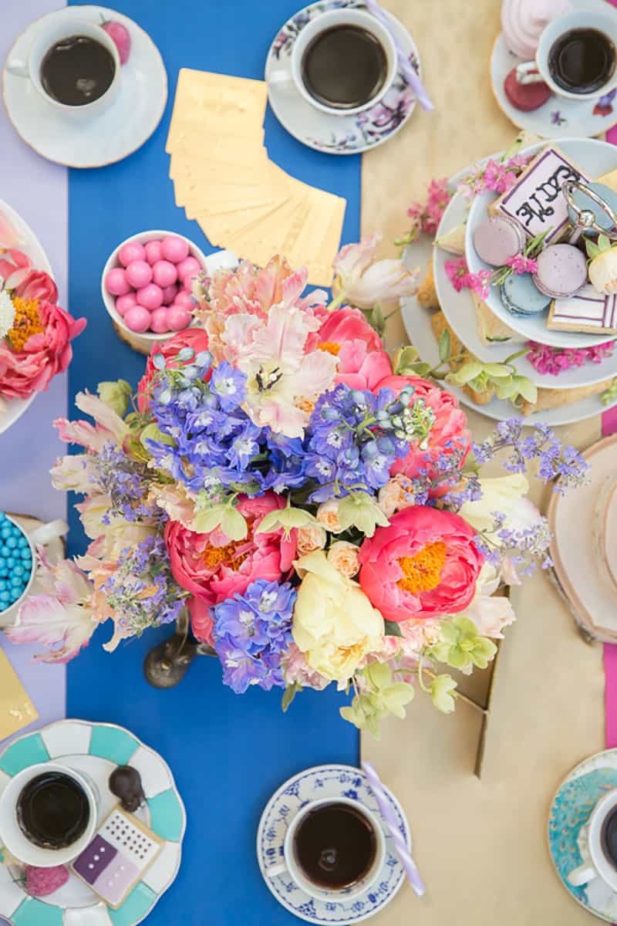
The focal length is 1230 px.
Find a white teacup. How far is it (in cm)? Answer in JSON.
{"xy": [323, 27], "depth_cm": 101.7}
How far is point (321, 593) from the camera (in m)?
0.704
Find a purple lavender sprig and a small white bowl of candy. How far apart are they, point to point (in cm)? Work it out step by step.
Purple lavender sprig: at (537, 451), depth ≈ 74.8 cm
Small white bowl of candy: at (151, 286), depth ≈ 96.7 cm
Offset across the image ≈ 29.3 cm
Depth offset = 96.7 − 74.8 = 21.9 cm
Total distance = √(offset across the image² + depth offset²) = √(29.3² + 21.9²) = 36.6 cm
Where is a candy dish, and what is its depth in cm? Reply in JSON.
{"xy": [146, 282], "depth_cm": 96.8}
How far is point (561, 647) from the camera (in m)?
1.053
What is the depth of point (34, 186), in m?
1.038
